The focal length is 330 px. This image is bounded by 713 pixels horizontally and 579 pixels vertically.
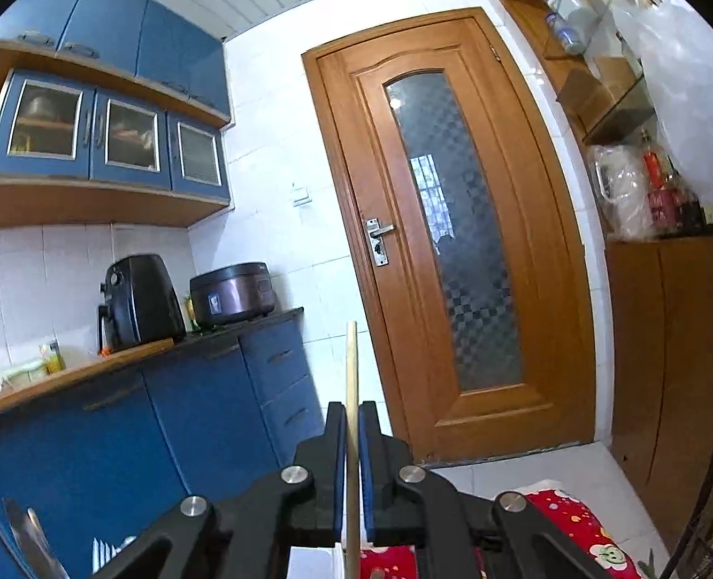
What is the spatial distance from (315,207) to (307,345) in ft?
1.868

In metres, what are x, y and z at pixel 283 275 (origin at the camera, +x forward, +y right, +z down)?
(1.353, -0.303, -0.061)

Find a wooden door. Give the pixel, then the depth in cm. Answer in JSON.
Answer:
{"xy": [455, 278], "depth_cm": 116.6}

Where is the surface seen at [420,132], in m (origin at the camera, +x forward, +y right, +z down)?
(1.156, 0.248, -0.615)

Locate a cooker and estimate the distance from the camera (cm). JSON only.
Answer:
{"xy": [233, 296], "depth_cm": 108.0}

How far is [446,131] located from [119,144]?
46.10 inches

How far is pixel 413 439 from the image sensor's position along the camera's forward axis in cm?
123.8

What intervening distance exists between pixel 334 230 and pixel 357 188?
0.618ft

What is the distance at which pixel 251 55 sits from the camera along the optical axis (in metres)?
1.331

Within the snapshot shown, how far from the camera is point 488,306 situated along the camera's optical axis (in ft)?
3.738

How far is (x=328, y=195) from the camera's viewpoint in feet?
4.187

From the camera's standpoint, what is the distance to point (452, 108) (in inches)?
43.74

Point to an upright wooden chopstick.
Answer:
[351,374]

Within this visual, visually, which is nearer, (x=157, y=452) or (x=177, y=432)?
(x=157, y=452)

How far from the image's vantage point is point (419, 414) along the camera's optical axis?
1.228 m

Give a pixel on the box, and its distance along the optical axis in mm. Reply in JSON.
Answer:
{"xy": [308, 572], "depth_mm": 203}

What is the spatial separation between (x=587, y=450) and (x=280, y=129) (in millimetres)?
1883

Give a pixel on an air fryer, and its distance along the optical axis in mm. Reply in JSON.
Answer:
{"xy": [139, 305], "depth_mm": 789}

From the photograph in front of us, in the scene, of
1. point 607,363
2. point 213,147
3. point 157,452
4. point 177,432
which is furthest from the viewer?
point 213,147

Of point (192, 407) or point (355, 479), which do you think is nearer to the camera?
point (355, 479)

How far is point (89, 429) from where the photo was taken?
1.383 feet

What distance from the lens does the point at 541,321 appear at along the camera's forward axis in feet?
3.510
